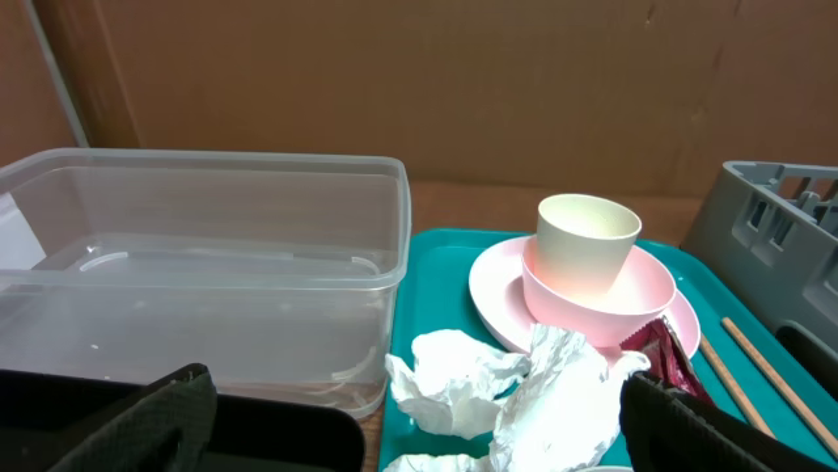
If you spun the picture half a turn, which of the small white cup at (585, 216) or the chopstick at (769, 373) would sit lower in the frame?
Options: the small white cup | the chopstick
the small white cup
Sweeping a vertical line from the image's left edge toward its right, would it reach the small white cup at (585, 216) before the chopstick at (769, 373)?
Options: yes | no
yes
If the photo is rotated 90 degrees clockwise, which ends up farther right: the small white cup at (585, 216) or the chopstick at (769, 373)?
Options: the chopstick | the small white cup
the small white cup
